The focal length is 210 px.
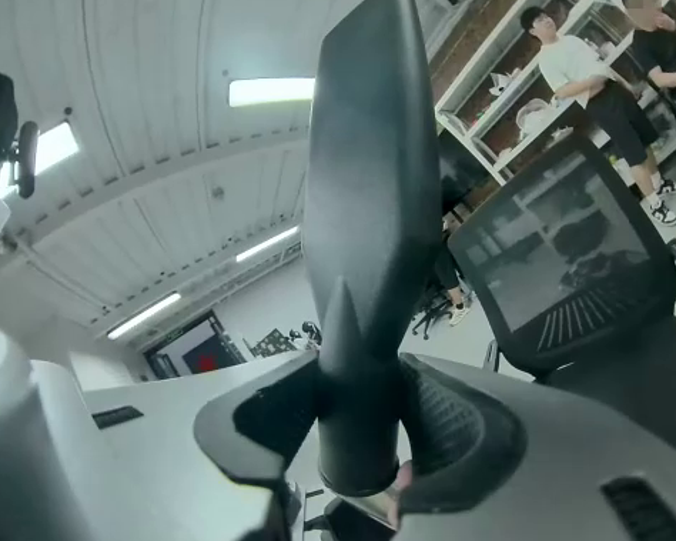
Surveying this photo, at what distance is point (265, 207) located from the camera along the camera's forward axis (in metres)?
3.487

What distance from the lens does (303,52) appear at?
1434mm

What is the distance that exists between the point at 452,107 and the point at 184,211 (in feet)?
11.233

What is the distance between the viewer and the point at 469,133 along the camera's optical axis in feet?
5.246

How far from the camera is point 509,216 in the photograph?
0.461 meters

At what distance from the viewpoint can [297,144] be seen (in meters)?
2.311

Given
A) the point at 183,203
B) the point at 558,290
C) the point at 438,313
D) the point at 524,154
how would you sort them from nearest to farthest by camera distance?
the point at 558,290
the point at 524,154
the point at 183,203
the point at 438,313

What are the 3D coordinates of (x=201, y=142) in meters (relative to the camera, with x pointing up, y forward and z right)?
(1.182, 1.698, -1.333)

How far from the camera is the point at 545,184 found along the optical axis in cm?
36.5

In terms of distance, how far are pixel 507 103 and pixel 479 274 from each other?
7.713ft

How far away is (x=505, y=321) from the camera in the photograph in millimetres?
495

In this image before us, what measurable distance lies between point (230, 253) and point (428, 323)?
3380 mm

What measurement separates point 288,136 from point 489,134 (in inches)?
94.23

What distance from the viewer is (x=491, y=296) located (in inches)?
20.79

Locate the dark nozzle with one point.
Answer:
(368, 193)

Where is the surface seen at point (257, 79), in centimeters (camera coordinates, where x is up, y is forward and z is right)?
(135.3, 118.6, -62.3)

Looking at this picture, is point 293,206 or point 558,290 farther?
point 293,206
